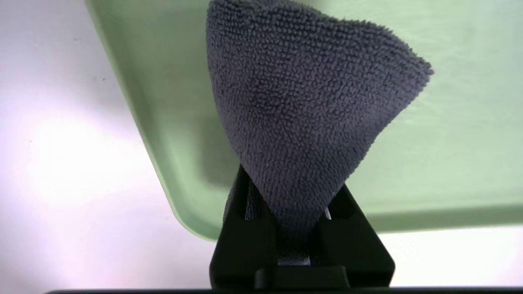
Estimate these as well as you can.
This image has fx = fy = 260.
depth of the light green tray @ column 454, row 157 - 15.7 centimeters
